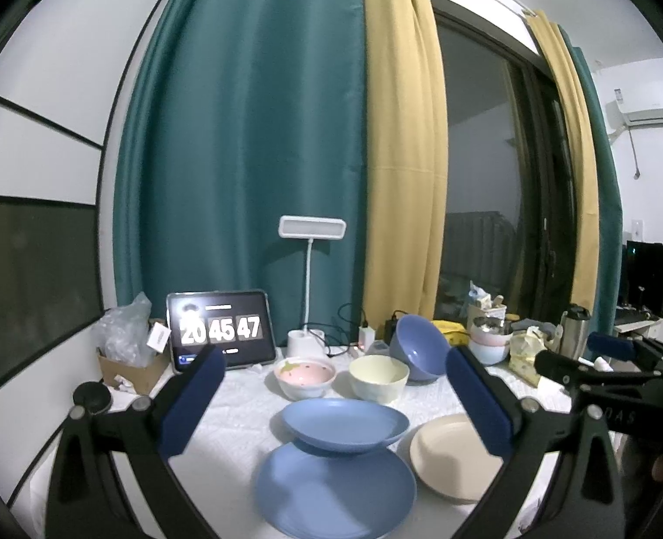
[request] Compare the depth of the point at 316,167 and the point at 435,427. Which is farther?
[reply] The farther one is the point at 316,167.
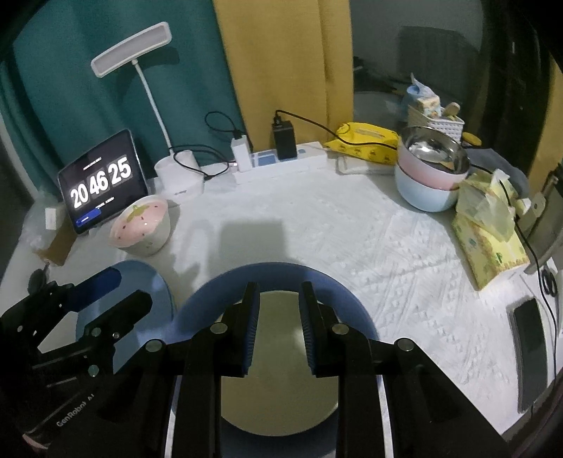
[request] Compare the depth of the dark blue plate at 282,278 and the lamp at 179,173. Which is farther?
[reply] The farther one is the lamp.
